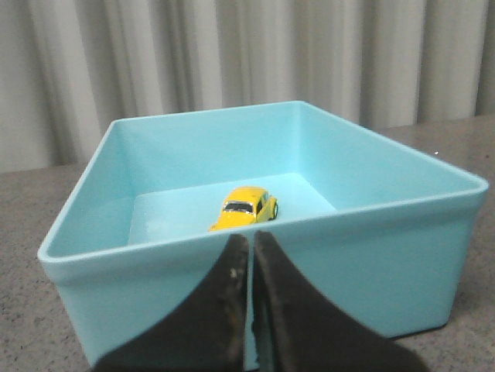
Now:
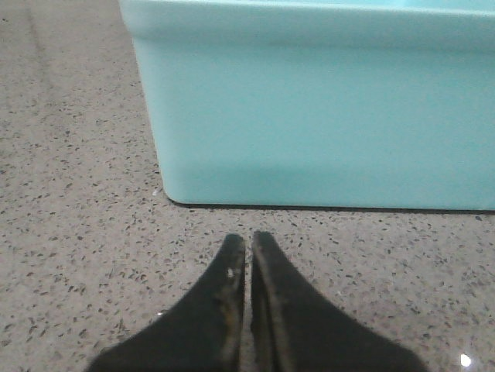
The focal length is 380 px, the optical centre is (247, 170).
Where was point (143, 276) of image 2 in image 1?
out of view
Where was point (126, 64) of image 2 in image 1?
hidden
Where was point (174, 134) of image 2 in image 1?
[102, 347]
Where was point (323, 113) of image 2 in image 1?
hidden
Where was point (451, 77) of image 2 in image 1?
[307, 259]
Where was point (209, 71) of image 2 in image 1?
[123, 296]
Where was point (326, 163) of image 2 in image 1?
hidden
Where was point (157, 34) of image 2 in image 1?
[76, 281]
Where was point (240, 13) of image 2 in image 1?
[139, 254]
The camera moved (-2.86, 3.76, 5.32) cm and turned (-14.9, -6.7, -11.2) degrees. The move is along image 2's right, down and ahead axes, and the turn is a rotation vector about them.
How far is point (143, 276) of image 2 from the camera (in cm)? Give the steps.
Match in image 1: out of view, so can't triangulate
Depth by eye ~ 16.2 cm
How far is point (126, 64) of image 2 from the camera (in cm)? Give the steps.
Match in image 1: hidden, so can't triangulate
Depth by eye ~ 34.9 cm
